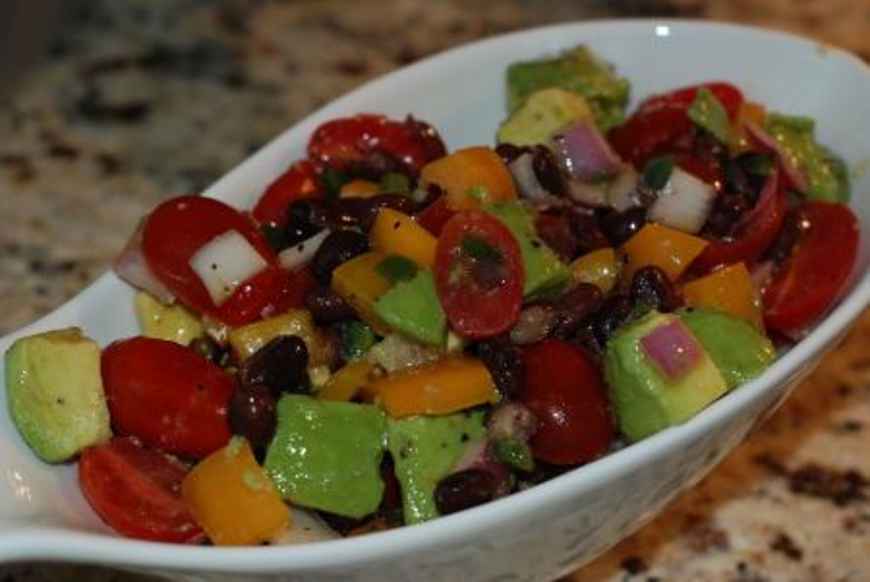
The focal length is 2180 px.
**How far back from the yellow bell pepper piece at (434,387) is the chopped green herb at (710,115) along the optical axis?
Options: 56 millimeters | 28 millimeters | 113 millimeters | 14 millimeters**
56 millimeters

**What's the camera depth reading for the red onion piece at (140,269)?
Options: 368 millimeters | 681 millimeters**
368 millimeters

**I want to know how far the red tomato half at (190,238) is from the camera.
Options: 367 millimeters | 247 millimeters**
367 millimeters

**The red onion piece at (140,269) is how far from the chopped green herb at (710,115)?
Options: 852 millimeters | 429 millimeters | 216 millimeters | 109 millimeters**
109 millimeters

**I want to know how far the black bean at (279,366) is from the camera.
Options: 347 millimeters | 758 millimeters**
347 millimeters

